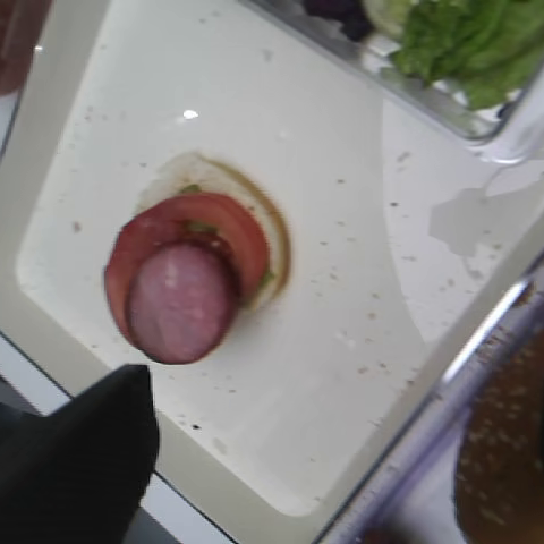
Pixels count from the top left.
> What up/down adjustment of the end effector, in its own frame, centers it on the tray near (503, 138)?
up 3.6 centimetres
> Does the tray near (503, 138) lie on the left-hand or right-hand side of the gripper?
right
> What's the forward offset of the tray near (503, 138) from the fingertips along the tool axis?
12.3 centimetres
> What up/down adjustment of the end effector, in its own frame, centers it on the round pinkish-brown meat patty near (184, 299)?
down 3.2 centimetres
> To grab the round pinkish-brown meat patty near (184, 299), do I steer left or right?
left
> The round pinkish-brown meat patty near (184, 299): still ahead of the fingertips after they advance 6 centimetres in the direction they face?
yes
